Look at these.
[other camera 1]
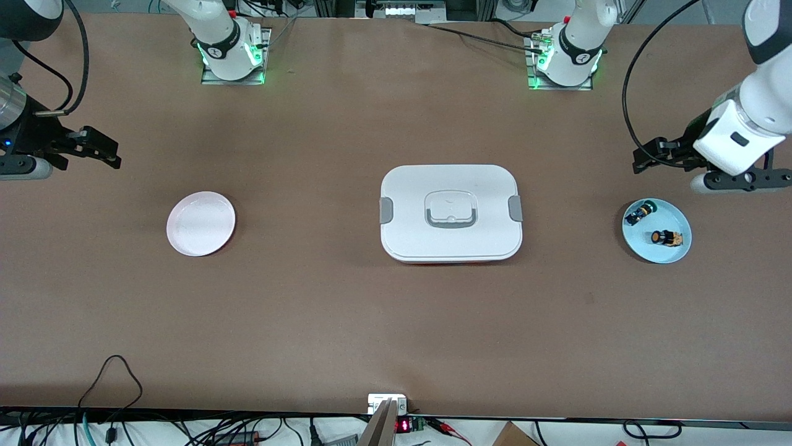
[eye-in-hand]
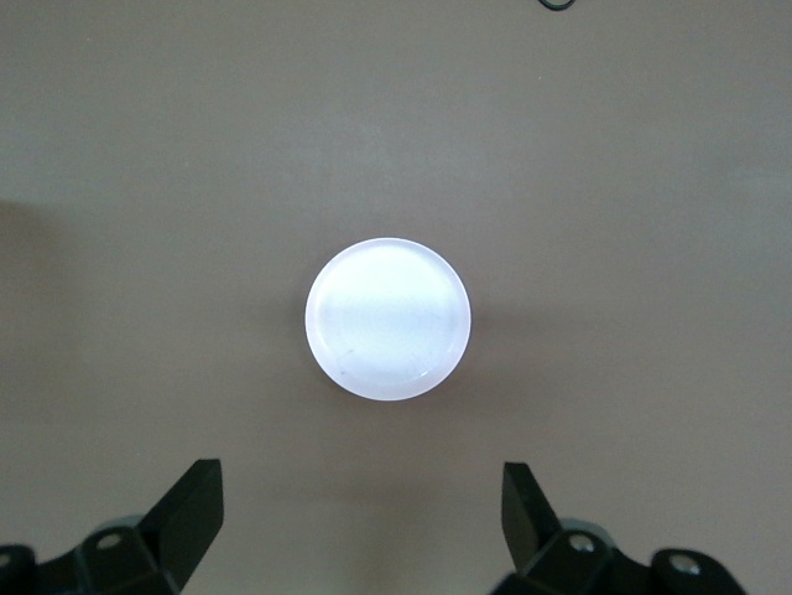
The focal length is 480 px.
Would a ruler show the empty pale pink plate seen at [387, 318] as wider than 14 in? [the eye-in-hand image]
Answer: no
